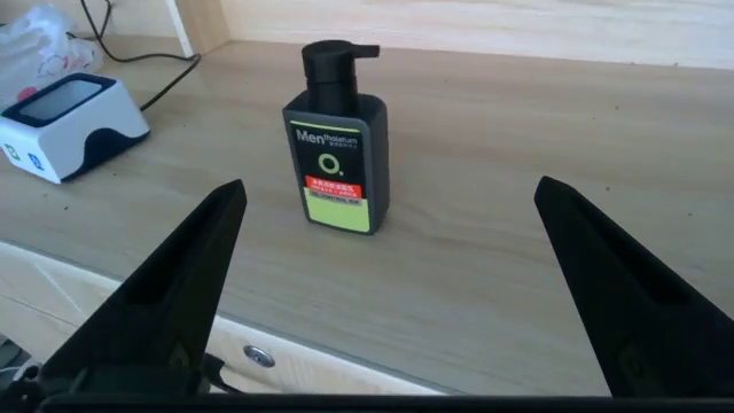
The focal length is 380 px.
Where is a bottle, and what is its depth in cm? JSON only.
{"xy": [335, 116], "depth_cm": 23.4}
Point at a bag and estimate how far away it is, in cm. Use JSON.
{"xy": [41, 55], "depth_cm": 56.5}
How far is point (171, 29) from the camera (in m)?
0.726
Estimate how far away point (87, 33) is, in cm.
80.2
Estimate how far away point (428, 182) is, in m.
0.344
